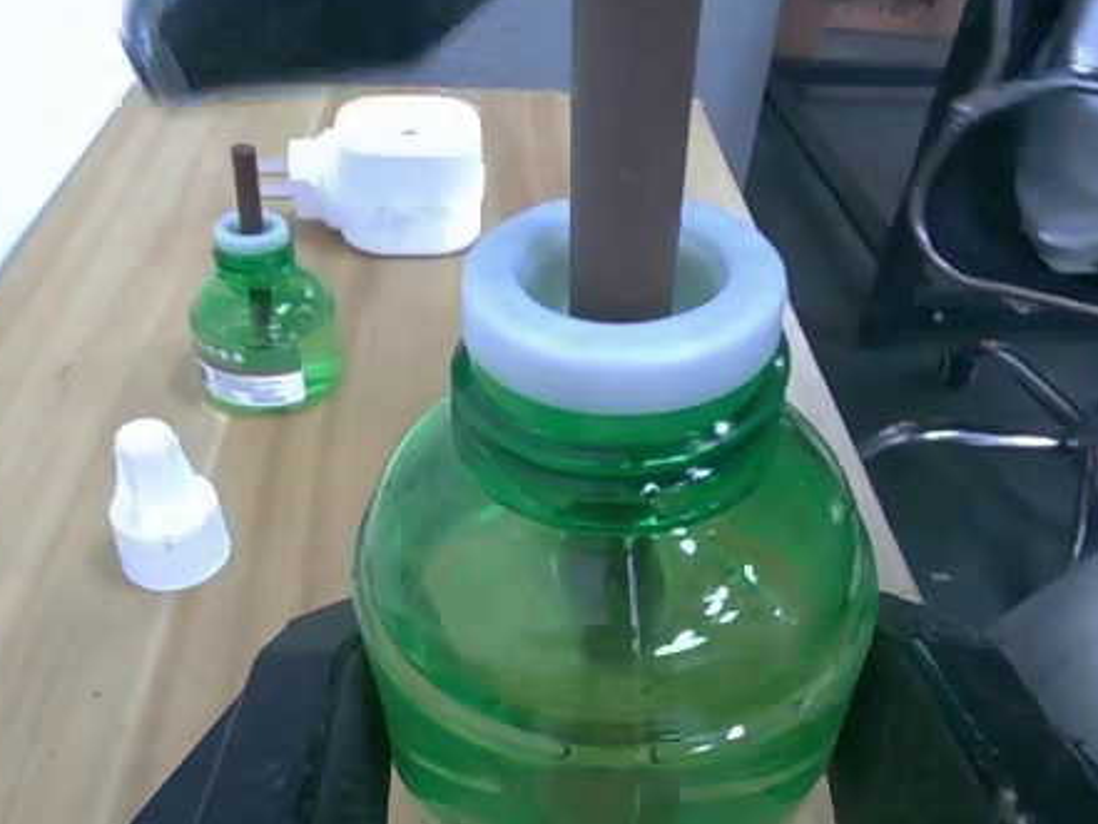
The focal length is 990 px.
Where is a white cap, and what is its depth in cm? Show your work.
Position in the image: (165, 509)
Edge pixels: (111, 517), (214, 491)
Span in pixels = √((214 - 111)² + (517 - 491)²) = 106 px
Real span ≈ 2.5 cm
Depth = focal length · real span / span in pixels = 990 · 2.5 / 106 = 23.3 cm
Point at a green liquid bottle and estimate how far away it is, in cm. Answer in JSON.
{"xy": [613, 633], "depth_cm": 6.9}
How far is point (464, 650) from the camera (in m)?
0.072
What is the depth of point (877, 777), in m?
0.080
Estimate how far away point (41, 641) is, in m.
0.235
